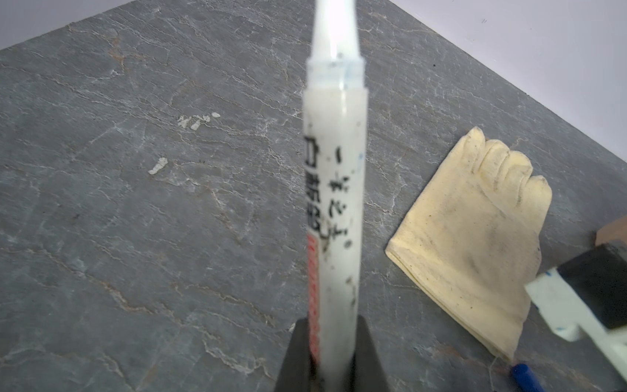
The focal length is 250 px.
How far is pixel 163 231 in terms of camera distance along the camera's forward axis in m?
0.189

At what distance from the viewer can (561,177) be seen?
345 millimetres

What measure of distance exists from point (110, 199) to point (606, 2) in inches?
25.77

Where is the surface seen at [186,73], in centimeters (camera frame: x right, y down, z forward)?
(-12.8, -11.7, 25.8)

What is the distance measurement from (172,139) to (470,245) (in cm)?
29.7

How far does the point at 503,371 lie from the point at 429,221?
0.422 ft

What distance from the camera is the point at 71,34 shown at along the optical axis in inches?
9.64

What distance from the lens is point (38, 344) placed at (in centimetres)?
14.9

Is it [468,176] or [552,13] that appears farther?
[552,13]

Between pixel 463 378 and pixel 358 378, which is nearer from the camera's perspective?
pixel 358 378

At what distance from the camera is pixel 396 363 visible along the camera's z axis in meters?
0.188

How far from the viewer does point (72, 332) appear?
0.508 feet

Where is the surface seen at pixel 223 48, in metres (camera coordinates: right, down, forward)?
(-0.101, -0.157, 0.286)

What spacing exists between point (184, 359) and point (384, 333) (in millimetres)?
141

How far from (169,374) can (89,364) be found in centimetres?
4.3

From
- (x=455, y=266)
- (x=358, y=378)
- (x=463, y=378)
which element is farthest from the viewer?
(x=455, y=266)

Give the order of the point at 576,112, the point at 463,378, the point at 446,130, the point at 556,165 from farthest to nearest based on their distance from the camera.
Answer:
the point at 576,112
the point at 556,165
the point at 446,130
the point at 463,378

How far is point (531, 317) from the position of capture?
0.234 meters

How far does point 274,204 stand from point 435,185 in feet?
0.576

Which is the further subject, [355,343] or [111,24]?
[111,24]

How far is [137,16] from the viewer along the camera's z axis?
0.276 m

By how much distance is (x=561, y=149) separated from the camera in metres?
0.378

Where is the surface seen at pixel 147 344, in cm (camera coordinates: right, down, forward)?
(-10.2, 8.5, 16.0)
